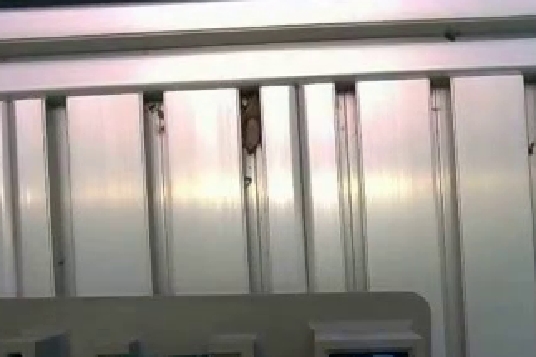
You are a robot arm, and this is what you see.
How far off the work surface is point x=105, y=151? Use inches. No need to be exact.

0 in

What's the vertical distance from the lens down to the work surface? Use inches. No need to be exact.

11 in

